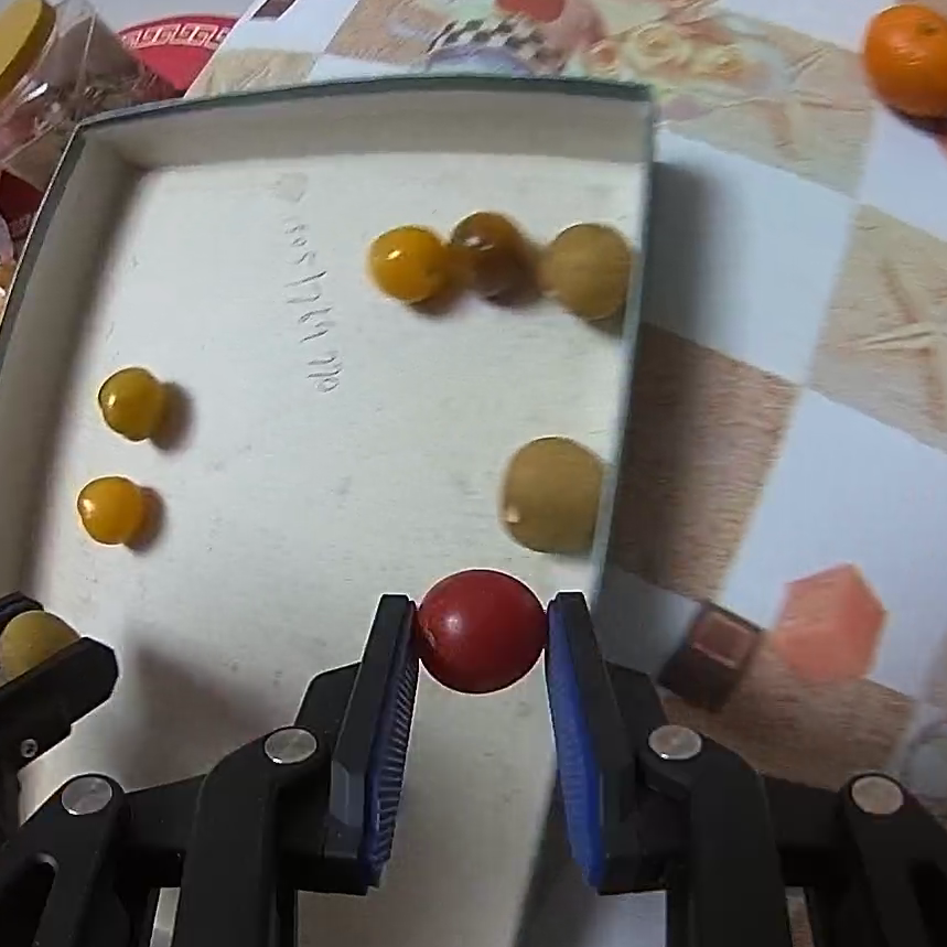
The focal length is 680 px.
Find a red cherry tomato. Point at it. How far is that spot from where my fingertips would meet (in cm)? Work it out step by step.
Where the fingertips would meet: at (483, 633), depth ≈ 12.9 cm
Red cherry tomato: at (481, 632), depth ≈ 11.3 cm
Forward = object depth − fingertip depth = 11.3 − 12.9 = -1.6 cm
Right of the fingertips ≈ -0.1 cm
Down from the fingertips ≈ -0.5 cm
Distance = √(forward² + right² + down²) = √((-1.6)² + (-0.1)² + (-0.5)²) = 1.7 cm
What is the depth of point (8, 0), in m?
1.365
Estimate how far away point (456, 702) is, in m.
0.171
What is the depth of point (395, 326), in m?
0.194
